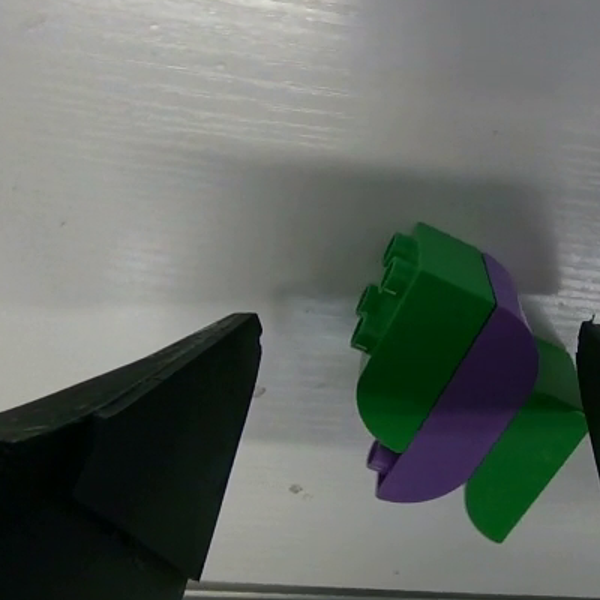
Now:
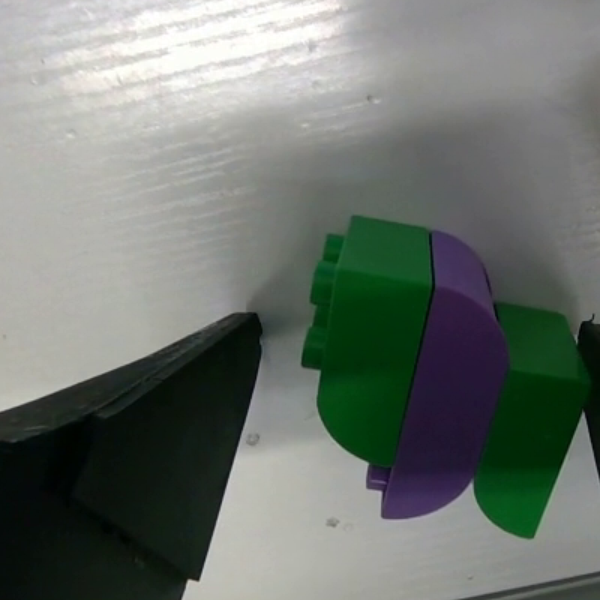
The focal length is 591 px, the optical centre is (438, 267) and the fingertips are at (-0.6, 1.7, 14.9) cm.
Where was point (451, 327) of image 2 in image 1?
[498, 342]
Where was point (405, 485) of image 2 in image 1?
[408, 471]
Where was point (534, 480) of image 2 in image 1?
[521, 490]
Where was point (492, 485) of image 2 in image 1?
[482, 488]
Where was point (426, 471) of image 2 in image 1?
[430, 463]
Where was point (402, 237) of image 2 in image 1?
[463, 253]
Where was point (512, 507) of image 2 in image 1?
[492, 511]
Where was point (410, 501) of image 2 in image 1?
[405, 487]
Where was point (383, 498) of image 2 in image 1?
[380, 479]
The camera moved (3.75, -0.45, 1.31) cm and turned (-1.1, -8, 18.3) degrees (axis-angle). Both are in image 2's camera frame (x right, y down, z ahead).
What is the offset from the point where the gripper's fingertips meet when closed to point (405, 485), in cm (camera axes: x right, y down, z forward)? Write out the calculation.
Match in image 1: (408, 471)
Lens distortion: small
Corrected for the turn = (408, 471) rotated by (1.1, 8, -18.3) degrees = (553, 447)
Shift in x = 553 − 405 = 148 px
Pixels from centre = 553 − 438 = 115 px
Depth = (focal length × move right − pixels from centre × move ahead) ÷ shift = (591 × 3.75 − 115 × 1.31) ÷ 148 = (2216.25 − 150.65) ÷ 148 = 2065.6 ÷ 148 = 14.0 cm
Right of the camera = (x − centre x) × depth ÷ focal length = (405 − 438) × 14.0 ÷ 591 = -0.8 cm
Down from the camera = (y − centre y) × depth ÷ focal length = (485 − 267) × 14.0 ÷ 591 = 5.2 cm
From the fingertips = (right, down, depth) − fingertips = (-0.8, 5.2, 14.0) − (-0.6, 1.7, 14.9) = (-0.2, 3.5, -0.9) cm
Between the fingers? maybe
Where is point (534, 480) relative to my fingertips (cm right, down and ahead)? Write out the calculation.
Match in image 1: (521, 490)
Lens distortion: small
Corrected for the turn = (521, 490) rotated by (1.1, 8, -18.3) degrees = (672, 434)
Shift in x = 672 − 534 = 138 px
Pixels from centre = 672 − 438 = 234 px
Depth = (focal length × move right − pixels from centre × move ahead) ÷ shift = (591 × 3.75 − 234 × 1.31) ÷ 138 = (2216.25 − 306.54) ÷ 138 = 1909.71 ÷ 138 = 13.8 cm
Right of the camera = (x − centre x) × depth ÷ focal length = (534 − 438) × 13.8 ÷ 591 = 2.2 cm
Down from the camera = (y − centre y) × depth ÷ focal length = (480 − 267) × 13.8 ÷ 591 = 5.0 cm
From the fingertips = (right, down, depth) − fingertips = (2.2, 5.0, 13.8) − (-0.6, 1.7, 14.9) = (2.8, 3.3, -1.1) cm
Between the fingers? maybe
